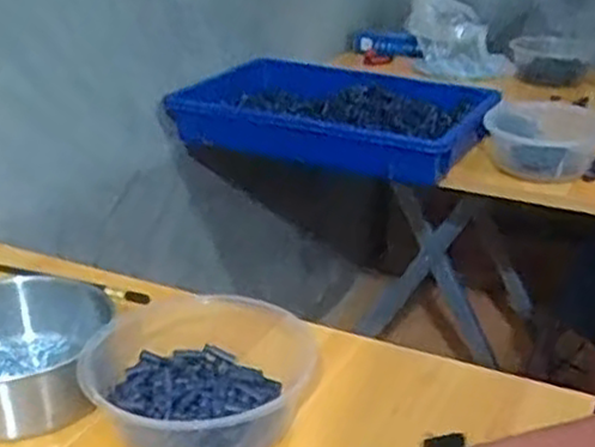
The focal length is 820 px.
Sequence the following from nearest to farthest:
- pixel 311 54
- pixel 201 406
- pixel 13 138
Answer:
pixel 201 406, pixel 13 138, pixel 311 54

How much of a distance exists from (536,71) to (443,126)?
28.0 cm

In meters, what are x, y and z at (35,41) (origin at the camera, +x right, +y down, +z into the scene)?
(-0.238, -0.165, 0.789)

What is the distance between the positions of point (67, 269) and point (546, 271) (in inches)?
34.67

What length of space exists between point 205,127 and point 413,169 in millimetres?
242

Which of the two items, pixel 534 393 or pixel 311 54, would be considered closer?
pixel 534 393

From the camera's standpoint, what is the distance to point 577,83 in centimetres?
107.4

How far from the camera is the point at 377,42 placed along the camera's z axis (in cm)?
124.9

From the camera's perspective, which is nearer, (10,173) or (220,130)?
(10,173)

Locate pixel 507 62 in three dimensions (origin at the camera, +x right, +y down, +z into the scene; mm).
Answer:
(281, -214, 1096)

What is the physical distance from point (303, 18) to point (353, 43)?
0.084 meters

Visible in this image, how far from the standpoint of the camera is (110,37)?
872 mm

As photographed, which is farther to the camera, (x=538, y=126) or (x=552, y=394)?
(x=538, y=126)

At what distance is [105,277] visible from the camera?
2.219 ft

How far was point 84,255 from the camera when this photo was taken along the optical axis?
90.3cm

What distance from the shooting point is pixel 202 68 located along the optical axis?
0.993 metres

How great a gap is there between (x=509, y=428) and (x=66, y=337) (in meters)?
0.316

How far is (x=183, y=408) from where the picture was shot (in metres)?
0.499

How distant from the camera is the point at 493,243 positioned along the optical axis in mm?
1310

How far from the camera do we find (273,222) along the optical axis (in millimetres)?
1195

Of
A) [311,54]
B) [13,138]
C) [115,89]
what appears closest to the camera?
[13,138]

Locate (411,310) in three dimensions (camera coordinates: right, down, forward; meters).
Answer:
(0.201, 0.154, 1.425)

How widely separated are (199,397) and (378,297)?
3.078 feet
